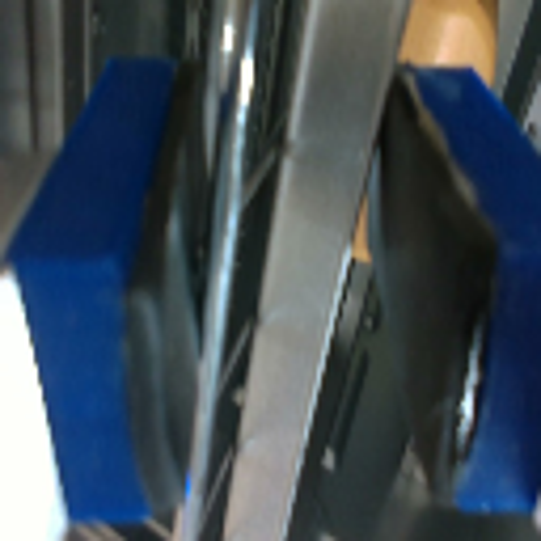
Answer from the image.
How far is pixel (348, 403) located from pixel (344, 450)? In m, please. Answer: 0.019 m
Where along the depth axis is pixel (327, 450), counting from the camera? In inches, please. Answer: 10.4 in
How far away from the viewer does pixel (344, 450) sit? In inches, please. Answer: 10.4 in
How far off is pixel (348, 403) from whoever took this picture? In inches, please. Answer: 10.8 in
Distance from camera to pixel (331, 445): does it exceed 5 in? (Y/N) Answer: Y
